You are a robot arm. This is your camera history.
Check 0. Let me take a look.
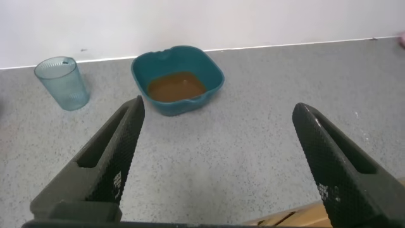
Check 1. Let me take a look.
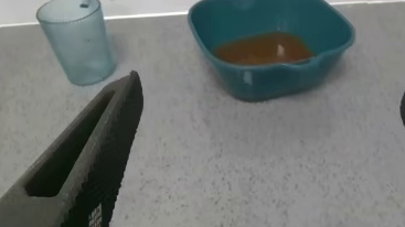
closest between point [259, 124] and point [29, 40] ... point [259, 124]
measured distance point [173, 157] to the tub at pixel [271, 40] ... 11 in
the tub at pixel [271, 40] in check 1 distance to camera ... 23 in
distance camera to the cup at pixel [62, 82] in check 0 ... 18 in
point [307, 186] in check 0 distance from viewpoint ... 17 in
